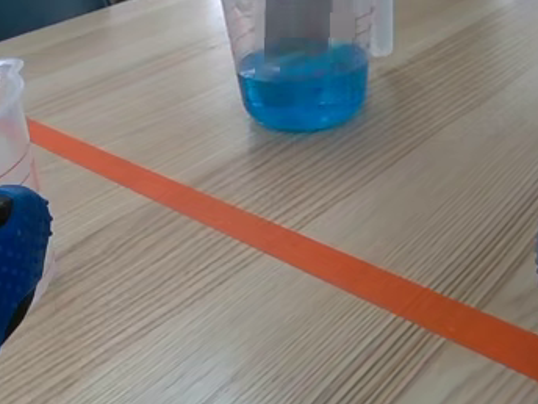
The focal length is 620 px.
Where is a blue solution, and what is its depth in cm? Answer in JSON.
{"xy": [308, 86], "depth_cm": 34.1}
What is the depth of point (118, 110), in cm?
43.5
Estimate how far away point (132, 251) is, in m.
0.28
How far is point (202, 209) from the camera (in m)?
0.31
